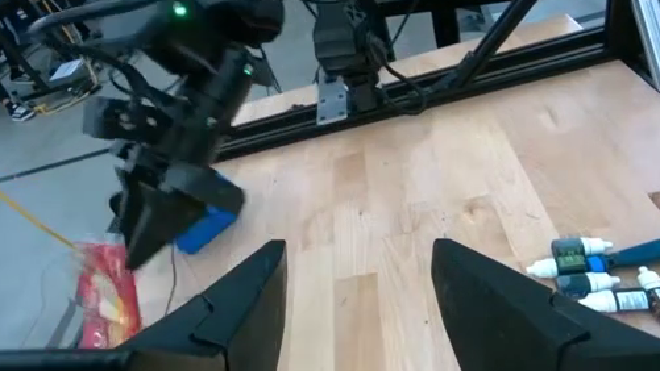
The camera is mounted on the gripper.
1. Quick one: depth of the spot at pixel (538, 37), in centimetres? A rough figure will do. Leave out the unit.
68
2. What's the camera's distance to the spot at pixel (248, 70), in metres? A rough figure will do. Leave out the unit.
0.38
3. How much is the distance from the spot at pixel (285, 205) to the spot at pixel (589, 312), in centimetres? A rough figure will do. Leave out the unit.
52
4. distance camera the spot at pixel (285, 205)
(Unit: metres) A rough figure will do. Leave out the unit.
0.58
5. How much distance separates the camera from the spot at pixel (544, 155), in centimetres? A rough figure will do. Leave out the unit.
50
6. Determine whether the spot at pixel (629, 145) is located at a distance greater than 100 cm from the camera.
no
